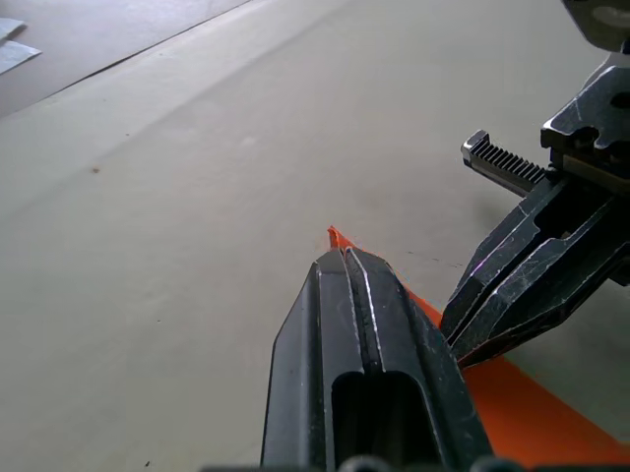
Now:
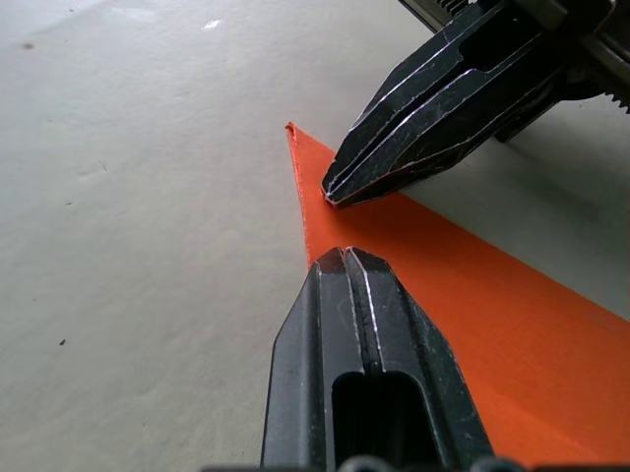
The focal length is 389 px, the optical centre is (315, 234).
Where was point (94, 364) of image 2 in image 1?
out of view
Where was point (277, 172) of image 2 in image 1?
hidden
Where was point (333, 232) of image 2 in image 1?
hidden
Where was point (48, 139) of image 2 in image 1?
[119, 261]
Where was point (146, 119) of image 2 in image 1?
[199, 239]
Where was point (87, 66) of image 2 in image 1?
[144, 187]
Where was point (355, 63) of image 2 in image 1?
[371, 175]
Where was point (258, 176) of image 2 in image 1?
hidden
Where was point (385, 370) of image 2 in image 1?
on the gripper
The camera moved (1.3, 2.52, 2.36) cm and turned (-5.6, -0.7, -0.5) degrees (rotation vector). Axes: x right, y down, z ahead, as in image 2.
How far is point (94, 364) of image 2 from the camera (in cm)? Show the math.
Match in image 1: out of view, so can't triangulate
Depth by eye ≈ 8.4 cm
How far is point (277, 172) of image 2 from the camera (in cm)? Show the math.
Match in image 1: hidden, so can't triangulate
Depth by eye ≈ 12.1 cm
